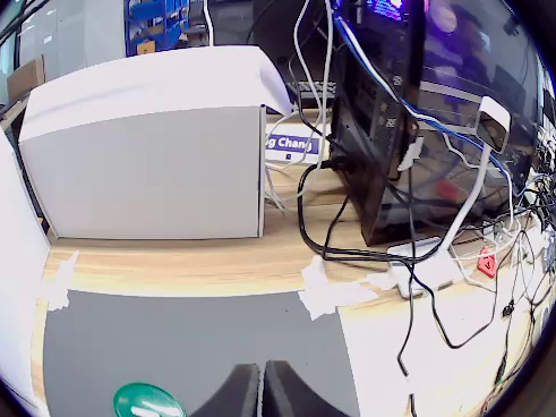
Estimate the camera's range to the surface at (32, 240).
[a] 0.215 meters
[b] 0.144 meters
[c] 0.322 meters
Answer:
c
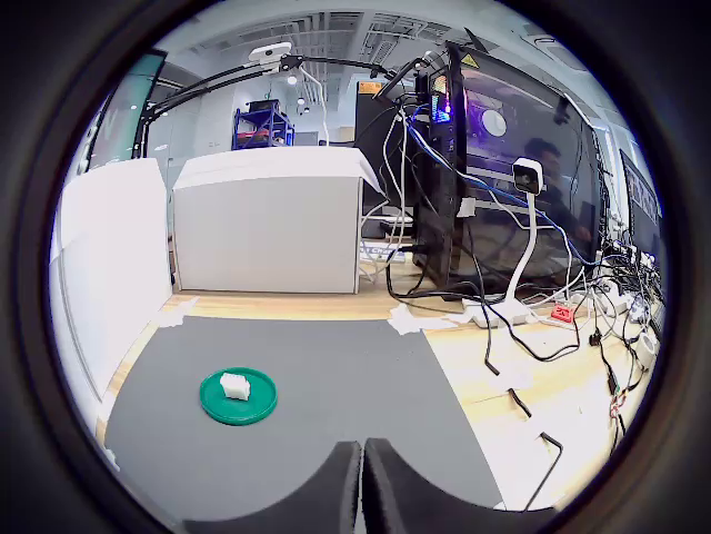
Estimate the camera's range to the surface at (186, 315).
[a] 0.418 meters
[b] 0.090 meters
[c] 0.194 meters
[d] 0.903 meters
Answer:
a
